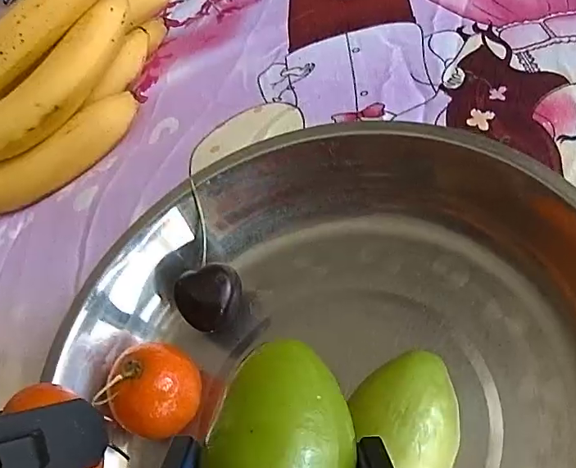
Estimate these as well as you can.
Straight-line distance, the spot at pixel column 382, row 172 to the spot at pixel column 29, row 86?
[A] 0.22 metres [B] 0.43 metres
[A] 0.22 metres
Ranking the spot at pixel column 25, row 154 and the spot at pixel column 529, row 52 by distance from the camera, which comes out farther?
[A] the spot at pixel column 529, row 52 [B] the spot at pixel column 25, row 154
[B] the spot at pixel column 25, row 154
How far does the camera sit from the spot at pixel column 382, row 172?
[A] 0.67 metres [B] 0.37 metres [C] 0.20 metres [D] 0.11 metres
[C] 0.20 metres
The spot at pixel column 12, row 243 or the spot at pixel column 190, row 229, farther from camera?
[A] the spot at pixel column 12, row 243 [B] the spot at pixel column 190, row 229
[A] the spot at pixel column 12, row 243
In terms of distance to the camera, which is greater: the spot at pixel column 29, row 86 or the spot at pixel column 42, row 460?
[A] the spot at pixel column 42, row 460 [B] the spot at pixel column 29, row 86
[B] the spot at pixel column 29, row 86
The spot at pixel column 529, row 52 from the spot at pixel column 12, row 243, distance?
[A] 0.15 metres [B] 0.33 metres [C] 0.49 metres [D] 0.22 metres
[B] 0.33 metres
